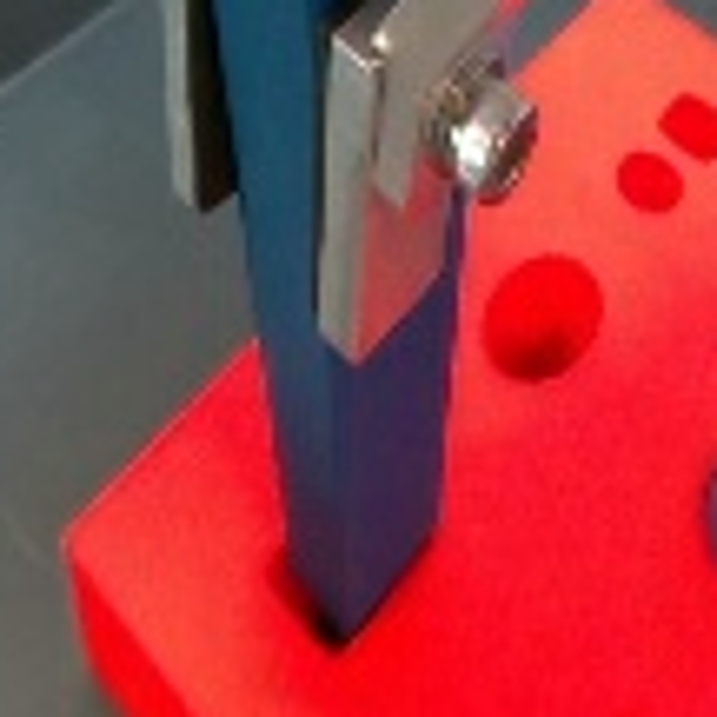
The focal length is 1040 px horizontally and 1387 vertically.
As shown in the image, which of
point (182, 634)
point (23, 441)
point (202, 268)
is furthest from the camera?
point (202, 268)

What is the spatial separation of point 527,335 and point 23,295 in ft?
0.523

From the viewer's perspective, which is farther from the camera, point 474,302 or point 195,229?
point 195,229

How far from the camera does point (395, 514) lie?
21.6cm

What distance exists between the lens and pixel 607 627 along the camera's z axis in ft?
0.776

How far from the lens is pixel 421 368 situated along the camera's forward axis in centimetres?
19.0

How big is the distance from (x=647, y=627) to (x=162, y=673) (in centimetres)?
10.8

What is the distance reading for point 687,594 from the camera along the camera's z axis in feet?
0.796

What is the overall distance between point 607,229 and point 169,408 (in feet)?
0.436

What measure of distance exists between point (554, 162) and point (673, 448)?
0.076m

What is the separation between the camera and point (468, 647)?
230 millimetres

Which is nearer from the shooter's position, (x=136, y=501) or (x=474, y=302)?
(x=136, y=501)

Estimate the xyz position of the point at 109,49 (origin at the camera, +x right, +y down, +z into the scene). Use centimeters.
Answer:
(-9.5, -8.8, 38.8)

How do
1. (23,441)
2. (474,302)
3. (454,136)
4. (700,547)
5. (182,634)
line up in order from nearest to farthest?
(454,136), (182,634), (700,547), (474,302), (23,441)

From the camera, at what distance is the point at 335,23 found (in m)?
0.125

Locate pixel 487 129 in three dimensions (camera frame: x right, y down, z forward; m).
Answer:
(0.015, -0.020, 0.122)

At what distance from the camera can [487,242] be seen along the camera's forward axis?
0.948 ft

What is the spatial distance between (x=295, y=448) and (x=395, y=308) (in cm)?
5.0

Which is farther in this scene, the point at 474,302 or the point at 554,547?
the point at 474,302

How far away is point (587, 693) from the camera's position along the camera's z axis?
22.8 cm

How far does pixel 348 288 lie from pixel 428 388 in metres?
0.055

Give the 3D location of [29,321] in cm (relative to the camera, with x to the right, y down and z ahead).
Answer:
(-10.6, -0.9, 32.5)

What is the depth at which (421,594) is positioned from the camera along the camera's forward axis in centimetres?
23.6
